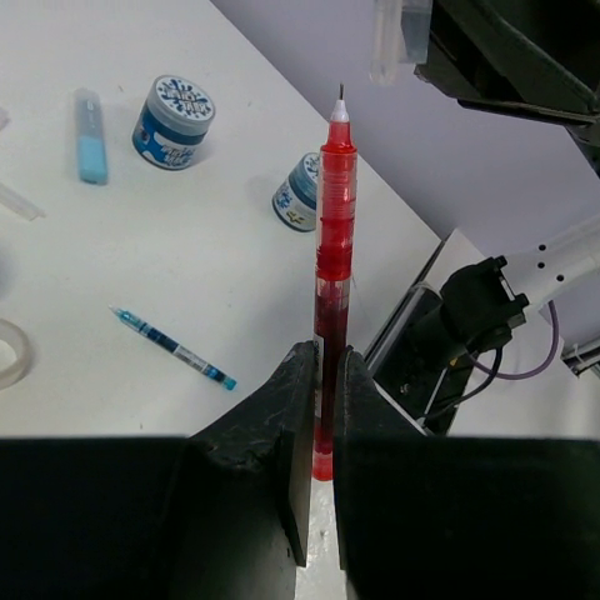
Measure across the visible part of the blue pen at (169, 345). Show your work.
Real size ≈ 12.2 cm
Opposite edges: (110, 307), (234, 386)
Size in the image = √((234 - 110)² + (386 - 307)²) = 147 px
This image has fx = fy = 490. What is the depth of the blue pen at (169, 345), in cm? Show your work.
Distance from the camera = focal length · real size / size in the image = 490 · 12.2 / 147 = 40.7 cm
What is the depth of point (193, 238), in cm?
49.1
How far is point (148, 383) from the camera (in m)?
0.390
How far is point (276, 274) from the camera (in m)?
0.535
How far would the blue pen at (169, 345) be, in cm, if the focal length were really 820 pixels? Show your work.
Distance from the camera = focal length · real size / size in the image = 820 · 12.2 / 147 = 68.1 cm
